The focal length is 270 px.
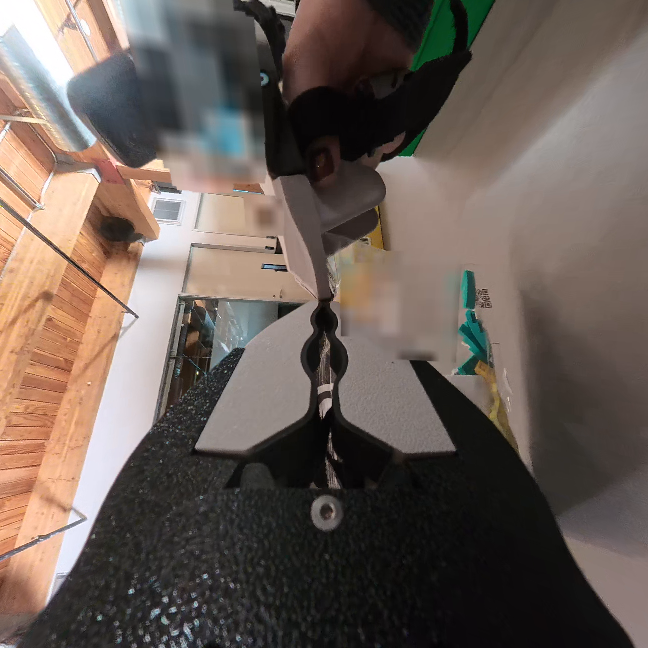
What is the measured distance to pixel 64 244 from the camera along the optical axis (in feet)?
9.048

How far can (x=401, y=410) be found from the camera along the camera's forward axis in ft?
0.241

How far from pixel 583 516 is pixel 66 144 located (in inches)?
138.64

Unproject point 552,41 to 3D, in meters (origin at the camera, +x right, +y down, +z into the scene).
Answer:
(0.162, -0.201, 0.193)

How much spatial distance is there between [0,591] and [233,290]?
395.0cm

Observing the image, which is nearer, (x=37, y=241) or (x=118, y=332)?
(x=37, y=241)

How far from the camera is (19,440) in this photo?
9.025 feet

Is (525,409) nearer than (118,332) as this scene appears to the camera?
Yes

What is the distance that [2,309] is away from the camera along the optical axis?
7.910 feet

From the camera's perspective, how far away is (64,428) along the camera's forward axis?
10.438ft

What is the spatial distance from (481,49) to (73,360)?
4.636m

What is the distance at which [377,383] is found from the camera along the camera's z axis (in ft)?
0.268

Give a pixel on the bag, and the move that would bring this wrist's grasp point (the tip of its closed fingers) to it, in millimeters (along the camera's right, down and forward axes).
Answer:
(473, 333), offset (116, 16, 68)

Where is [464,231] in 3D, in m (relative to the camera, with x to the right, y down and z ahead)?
(0.144, -0.095, 0.278)

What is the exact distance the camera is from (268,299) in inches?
168.47

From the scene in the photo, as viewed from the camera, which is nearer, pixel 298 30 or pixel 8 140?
pixel 298 30

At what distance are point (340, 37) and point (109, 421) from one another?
4389 millimetres

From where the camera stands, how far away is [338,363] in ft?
0.338
